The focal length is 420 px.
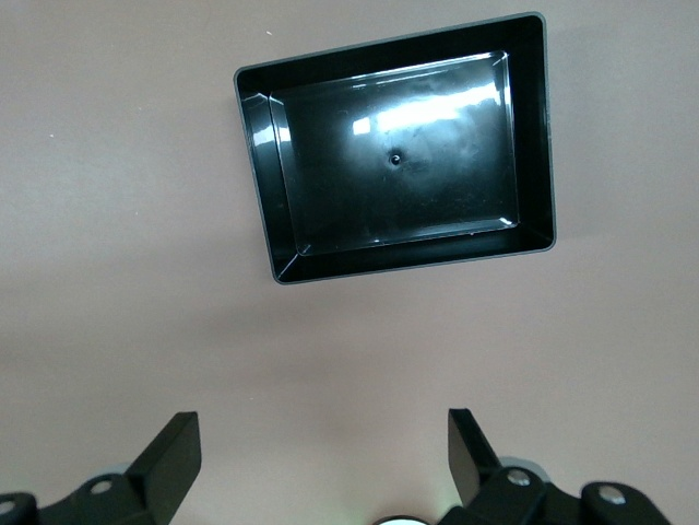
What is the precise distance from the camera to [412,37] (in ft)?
1.446

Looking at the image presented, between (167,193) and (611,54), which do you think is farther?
(167,193)

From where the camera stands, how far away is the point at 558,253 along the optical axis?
561 millimetres

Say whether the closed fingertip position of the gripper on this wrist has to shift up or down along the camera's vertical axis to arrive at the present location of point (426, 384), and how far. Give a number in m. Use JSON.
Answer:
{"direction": "down", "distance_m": 0.118}

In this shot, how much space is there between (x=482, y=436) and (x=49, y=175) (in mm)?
687

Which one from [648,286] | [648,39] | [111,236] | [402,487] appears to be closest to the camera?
[648,39]

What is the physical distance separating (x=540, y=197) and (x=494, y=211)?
74 mm

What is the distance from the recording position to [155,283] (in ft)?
2.045

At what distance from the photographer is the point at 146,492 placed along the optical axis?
11.2cm

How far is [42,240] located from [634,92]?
827 mm

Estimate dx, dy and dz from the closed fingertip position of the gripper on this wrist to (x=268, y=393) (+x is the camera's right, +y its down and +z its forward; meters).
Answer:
(-0.119, 0.140, 0.489)

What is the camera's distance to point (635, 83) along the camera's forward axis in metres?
0.504

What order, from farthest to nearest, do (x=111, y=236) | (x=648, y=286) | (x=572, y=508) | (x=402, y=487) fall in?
1. (x=402, y=487)
2. (x=111, y=236)
3. (x=648, y=286)
4. (x=572, y=508)

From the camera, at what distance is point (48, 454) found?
72.1 cm

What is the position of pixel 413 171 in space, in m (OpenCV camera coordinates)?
(0.080, -0.122, 0.553)

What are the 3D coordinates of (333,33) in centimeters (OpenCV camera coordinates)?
(-2.3, -28.7, 52.3)

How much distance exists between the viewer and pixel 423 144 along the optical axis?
54.4 centimetres

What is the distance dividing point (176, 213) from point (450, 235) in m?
0.383

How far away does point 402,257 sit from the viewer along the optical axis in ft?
1.744

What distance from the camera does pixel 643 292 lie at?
0.562 meters

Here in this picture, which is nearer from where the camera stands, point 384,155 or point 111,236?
point 384,155

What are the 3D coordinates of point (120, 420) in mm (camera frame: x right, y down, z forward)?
(-382, 257, 691)

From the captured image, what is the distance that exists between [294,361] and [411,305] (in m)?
0.195

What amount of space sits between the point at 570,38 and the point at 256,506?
0.828m

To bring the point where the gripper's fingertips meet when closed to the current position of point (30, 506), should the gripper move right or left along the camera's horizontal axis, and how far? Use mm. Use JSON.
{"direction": "left", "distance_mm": 64}

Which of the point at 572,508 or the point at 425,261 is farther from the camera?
the point at 425,261

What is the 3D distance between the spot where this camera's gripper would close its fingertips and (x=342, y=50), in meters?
0.405
